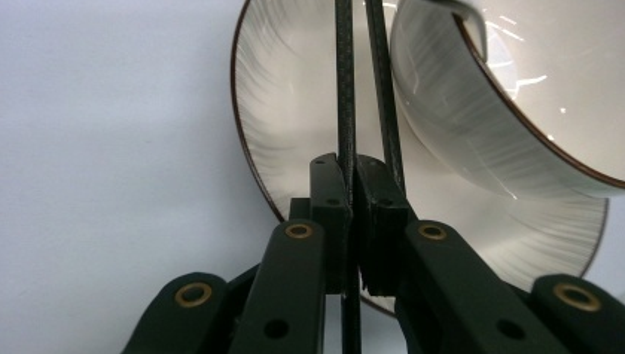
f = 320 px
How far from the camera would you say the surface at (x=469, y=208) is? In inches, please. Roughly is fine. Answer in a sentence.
The surface at (x=469, y=208) lies at roughly 6 inches from the camera.

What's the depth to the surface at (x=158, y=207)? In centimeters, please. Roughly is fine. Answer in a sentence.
The surface at (x=158, y=207) is at a depth of 12 centimeters.

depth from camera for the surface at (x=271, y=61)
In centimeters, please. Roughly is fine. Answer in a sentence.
Seen from the camera, the surface at (x=271, y=61) lies at a depth of 14 centimeters.

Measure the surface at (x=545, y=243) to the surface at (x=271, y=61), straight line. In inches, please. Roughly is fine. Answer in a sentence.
As the crow flies, the surface at (x=545, y=243) to the surface at (x=271, y=61) is 6 inches.

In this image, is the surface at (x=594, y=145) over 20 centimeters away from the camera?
no

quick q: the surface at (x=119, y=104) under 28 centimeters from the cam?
yes

